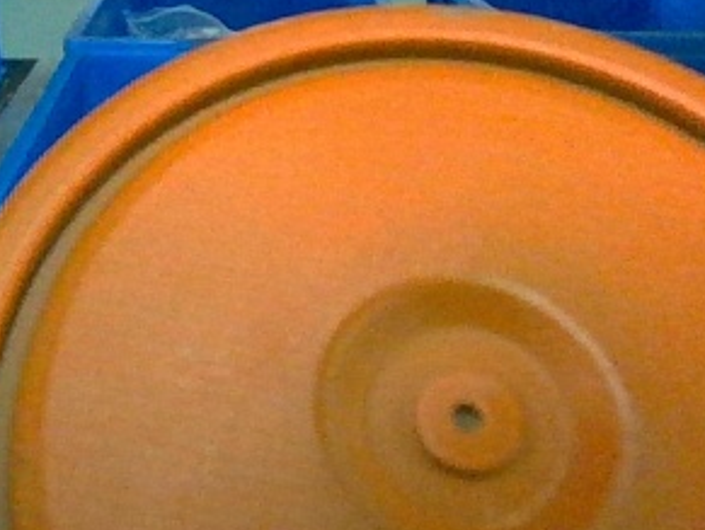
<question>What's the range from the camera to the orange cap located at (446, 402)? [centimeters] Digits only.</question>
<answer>11.9</answer>
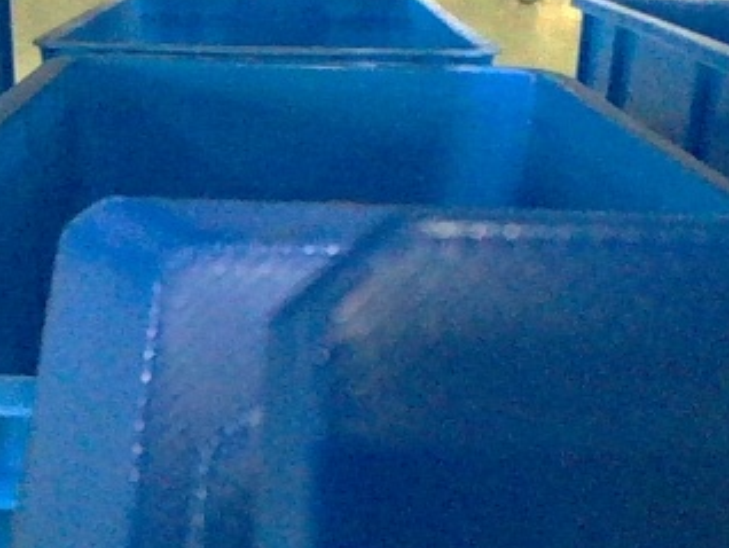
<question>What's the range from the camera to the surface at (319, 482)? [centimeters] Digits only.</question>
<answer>8.5</answer>
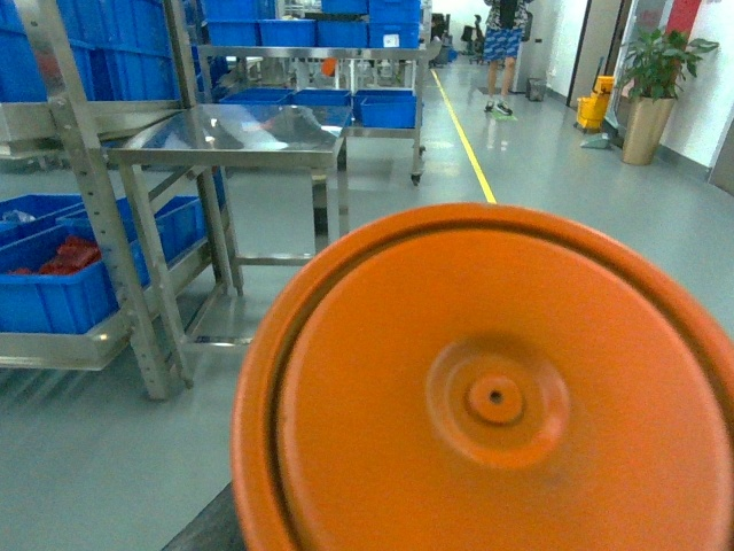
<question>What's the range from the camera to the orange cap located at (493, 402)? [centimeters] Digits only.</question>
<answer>9.0</answer>
